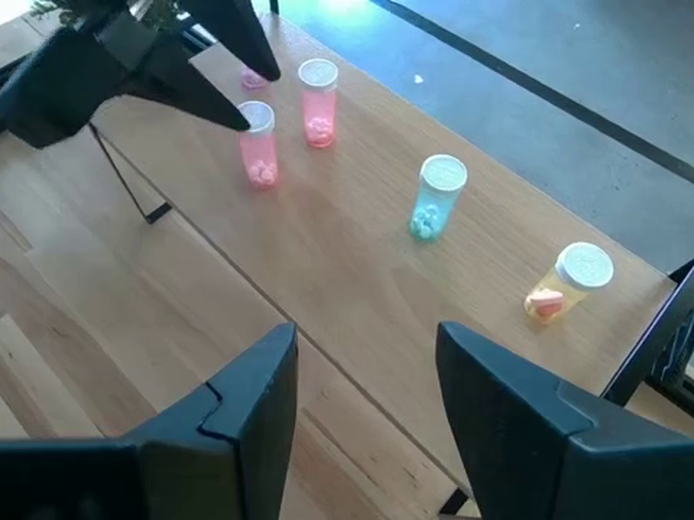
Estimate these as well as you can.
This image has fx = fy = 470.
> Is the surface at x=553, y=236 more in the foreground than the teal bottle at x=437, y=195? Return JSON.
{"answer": false}
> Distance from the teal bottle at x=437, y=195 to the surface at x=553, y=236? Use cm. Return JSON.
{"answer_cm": 10.8}
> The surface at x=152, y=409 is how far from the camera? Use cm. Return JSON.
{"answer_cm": 40.4}
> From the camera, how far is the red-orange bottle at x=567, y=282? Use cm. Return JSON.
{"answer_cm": 25.1}
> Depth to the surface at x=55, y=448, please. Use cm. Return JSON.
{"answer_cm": 3.4}
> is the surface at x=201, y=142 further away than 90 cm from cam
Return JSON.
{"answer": false}
